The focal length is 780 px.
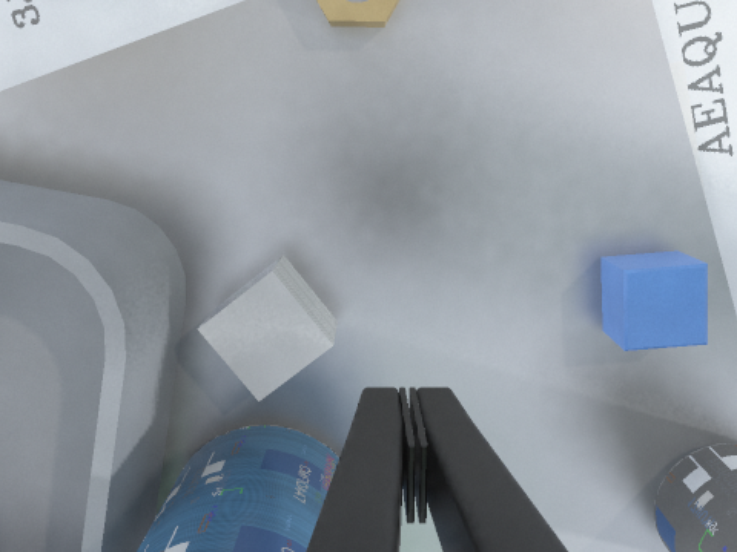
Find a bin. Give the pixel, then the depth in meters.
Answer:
[22, 365], 0.294 meters

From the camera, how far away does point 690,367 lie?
29.5cm

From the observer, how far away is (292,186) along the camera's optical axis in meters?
0.284

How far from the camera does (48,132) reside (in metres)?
0.281

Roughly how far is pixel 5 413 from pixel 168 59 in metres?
0.147

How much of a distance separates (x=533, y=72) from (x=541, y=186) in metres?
0.040

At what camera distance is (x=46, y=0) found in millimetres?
274

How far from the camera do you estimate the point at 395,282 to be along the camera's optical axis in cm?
29.0

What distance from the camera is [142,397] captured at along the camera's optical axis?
9.84 inches

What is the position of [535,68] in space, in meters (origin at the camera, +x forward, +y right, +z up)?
(0.275, 0.058, 0.073)

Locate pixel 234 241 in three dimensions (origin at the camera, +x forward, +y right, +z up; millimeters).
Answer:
(288, -49, 13)

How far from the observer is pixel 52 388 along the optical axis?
296 mm

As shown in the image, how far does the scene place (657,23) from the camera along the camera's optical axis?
10.69 inches

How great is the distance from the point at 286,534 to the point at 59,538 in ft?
0.430

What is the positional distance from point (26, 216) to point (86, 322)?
0.237 feet

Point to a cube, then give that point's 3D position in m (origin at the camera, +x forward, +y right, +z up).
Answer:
(271, 328), at (0.261, -0.032, -0.018)
